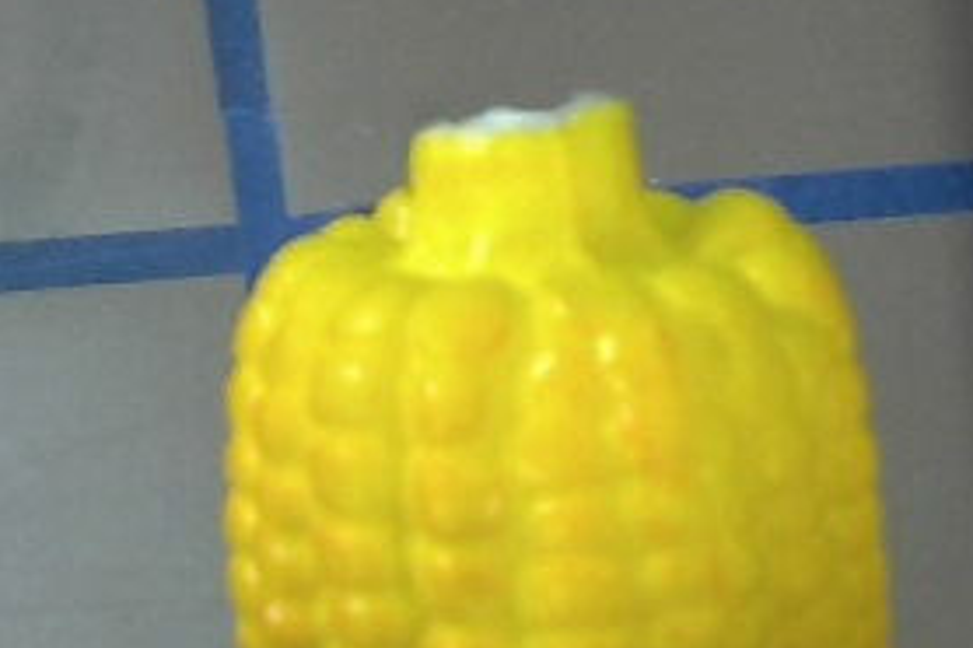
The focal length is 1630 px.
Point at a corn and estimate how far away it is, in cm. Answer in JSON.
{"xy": [558, 576], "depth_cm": 10.7}
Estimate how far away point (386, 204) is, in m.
0.126
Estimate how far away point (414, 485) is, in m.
0.108
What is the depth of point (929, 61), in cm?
30.6
